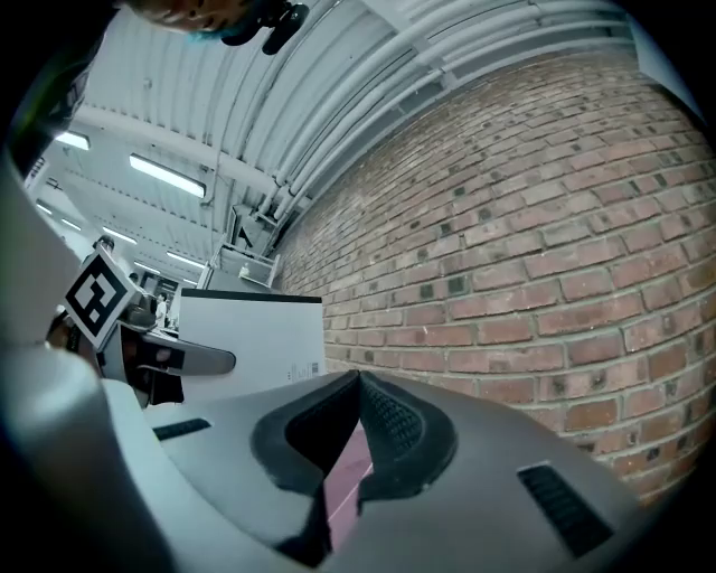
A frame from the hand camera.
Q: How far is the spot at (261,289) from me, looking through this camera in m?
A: 1.044 m.
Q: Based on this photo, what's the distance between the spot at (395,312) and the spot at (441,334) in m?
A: 0.152 m.
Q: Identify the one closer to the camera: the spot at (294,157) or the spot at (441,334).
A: The spot at (441,334).
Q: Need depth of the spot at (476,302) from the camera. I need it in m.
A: 0.329 m.
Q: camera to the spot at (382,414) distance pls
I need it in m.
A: 0.076 m.
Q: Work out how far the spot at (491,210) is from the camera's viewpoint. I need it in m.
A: 0.347 m.
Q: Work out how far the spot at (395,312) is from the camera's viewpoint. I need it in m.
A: 0.487 m.
